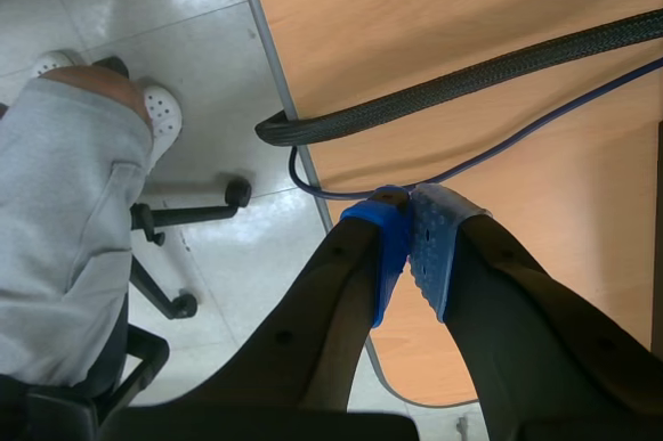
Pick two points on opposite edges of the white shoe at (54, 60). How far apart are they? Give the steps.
True span ≈ 7.9 cm
Edge pixels: (32, 68), (68, 56)
Apparent span = sqrt((68 - 32)^2 + (68 - 56)^2) = 38 px
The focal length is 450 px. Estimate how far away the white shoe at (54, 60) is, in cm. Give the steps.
Depth = focal length * true span / apparent span = 450 * 7.9 / 38 = 93.6 cm
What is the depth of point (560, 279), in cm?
34.8
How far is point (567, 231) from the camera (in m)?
0.33
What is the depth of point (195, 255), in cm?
123.5
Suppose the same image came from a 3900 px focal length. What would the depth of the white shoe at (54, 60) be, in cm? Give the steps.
Depth = focal length * true span / apparent span = 3900 * 7.9 / 38 = 810.8 cm
